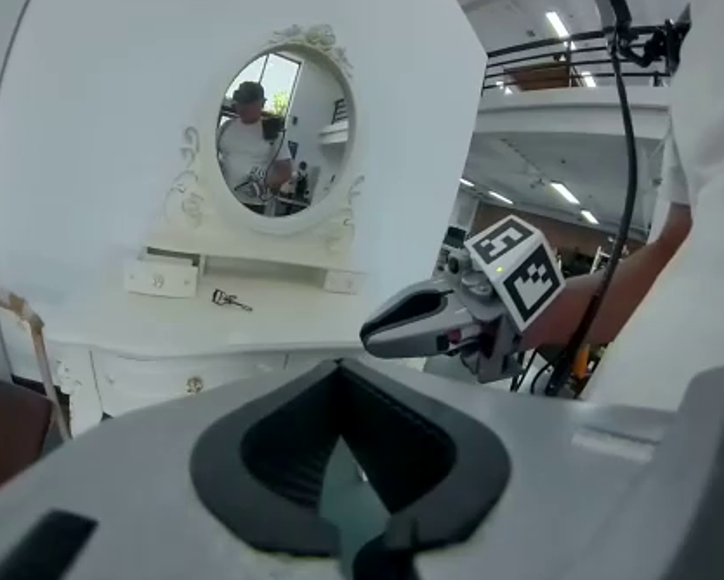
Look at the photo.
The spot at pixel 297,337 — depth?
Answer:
646mm
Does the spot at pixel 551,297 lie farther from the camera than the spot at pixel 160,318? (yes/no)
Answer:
no
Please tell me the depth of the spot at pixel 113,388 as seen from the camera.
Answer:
395mm
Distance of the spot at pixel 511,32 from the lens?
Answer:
2537mm
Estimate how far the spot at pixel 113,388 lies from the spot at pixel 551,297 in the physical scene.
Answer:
719mm
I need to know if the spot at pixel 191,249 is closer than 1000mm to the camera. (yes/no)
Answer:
yes
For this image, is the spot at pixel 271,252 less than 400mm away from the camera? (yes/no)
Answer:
no
